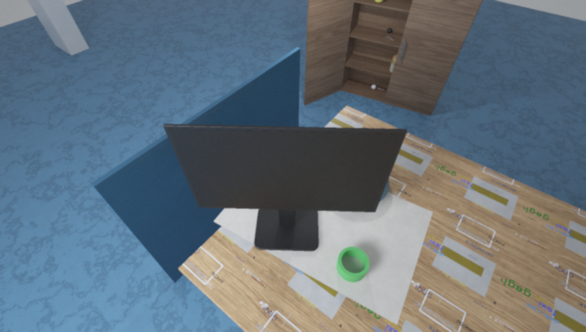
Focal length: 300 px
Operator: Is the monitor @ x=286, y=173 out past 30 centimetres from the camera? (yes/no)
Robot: yes
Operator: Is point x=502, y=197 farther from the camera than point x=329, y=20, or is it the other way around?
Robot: point x=329, y=20
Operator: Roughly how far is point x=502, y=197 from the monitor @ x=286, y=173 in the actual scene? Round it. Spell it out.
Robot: eighty-nine centimetres
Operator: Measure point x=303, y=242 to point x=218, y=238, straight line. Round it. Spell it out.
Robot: thirty centimetres
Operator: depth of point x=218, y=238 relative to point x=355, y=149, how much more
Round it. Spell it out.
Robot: twenty-nine centimetres
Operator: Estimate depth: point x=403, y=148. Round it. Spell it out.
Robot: one hundred thirty-one centimetres
